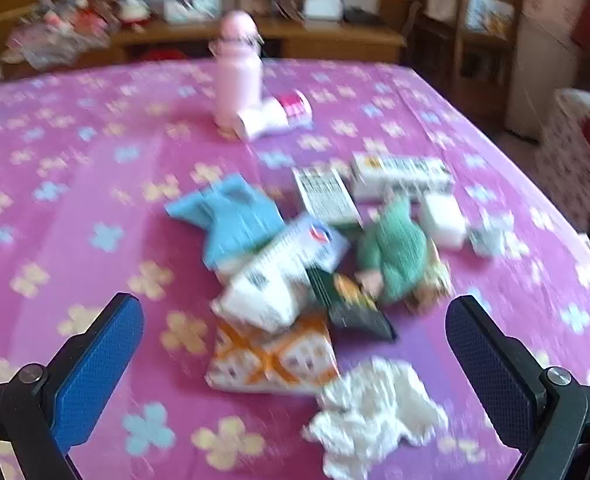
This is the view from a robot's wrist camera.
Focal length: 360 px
(1) Does the surface at [315, 405] lie farther from the camera than the surface at [542, 108]?
(a) No
(b) Yes
Solution: a
(2) Does the surface at [310, 407] lie farther from the camera than the surface at [588, 258]?
(a) Yes
(b) No
Solution: b
(3) Does the surface at [140, 389] lie farther from the camera than the surface at [167, 465]?
(a) Yes
(b) No
Solution: a
(4) Depth estimate for the surface at [165, 78], please.
(a) 34.1 cm
(b) 128.4 cm
(c) 66.2 cm
Solution: c
(5) How distant is the surface at [588, 258] from the surface at [167, 465]?
(a) 13.6 cm
(b) 26.0 cm
(c) 49.5 cm
(d) 7.2 cm
Solution: c
